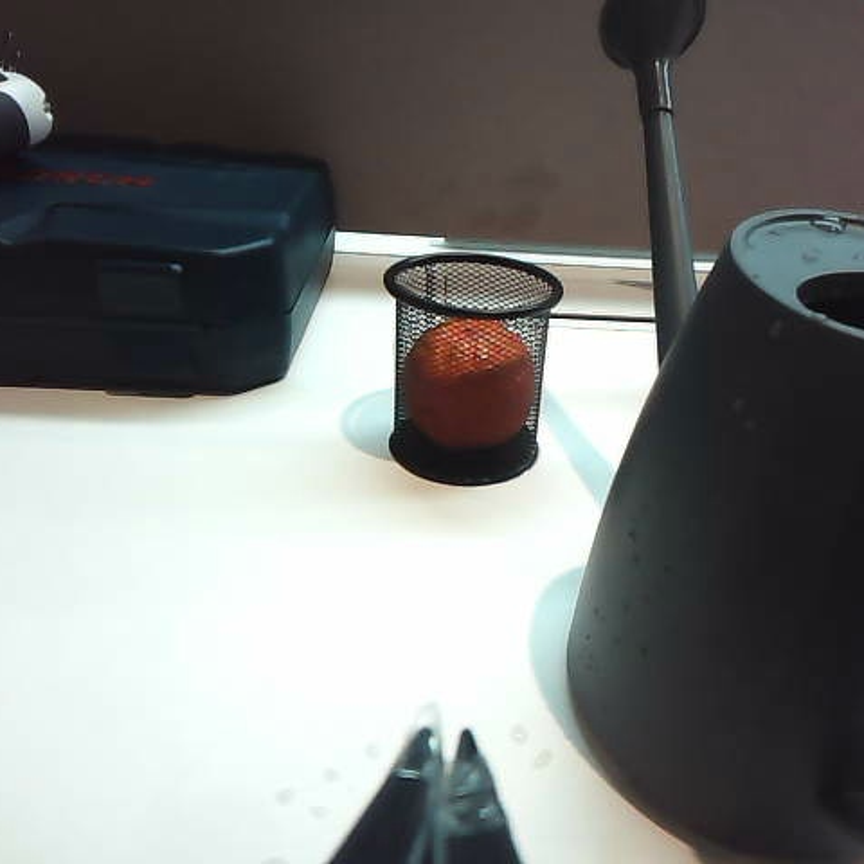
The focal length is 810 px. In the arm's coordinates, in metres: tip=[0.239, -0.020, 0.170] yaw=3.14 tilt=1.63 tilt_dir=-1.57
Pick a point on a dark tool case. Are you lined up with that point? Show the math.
Dark tool case: at (119, 261)
Going straight down, the gripper lands: below the picture
Gap right in the picture: about -0.207 m
Gap up in the picture: about 0.366 m
Picture right, in the arm's axes = (cos(yaw), sin(yaw)) = (cos(3.14), sin(3.14)) = (-1.000, 0.002)
Picture up, in the arm's axes = (-sin(yaw), cos(yaw)) = (-0.002, -1.000)
Move = gap right * picture right + gap up * picture up = -0.207 * (-1.000, 0.002) + 0.366 * (-0.002, -1.000) = (0.206, -0.366) m
Goal = tip + move = (0.239, -0.020) + (0.206, -0.366) = (0.445, -0.386) m
Distance to move = sqrt(0.206^2 + (-0.366)^2) = 0.420 m
Lined up (within 0.02 m)? 0.420 >= 0.02, so no
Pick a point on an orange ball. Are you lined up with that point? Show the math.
Orange ball: at (468, 369)
Going straight down, the gripper lands: below the picture
Gap right in the picture: about -0.015 m
Gap up in the picture: about 0.306 m
Picture right, in the arm's axes = (cos(yaw), sin(yaw)) = (cos(3.14), sin(3.14)) = (-1.000, 0.002)
Picture up, in the arm's axes = (-sin(yaw), cos(yaw)) = (-0.002, -1.000)
Move = gap right * picture right + gap up * picture up = -0.015 * (-1.000, 0.002) + 0.306 * (-0.002, -1.000) = (0.014, -0.306) m
Goal = tip + move = (0.239, -0.020) + (0.014, -0.306) = (0.253, -0.326) m
Distance to move = sqrt(0.014^2 + (-0.306)^2) = 0.306 m
Lined up (within 0.02 m)? 0.306 >= 0.02, so no
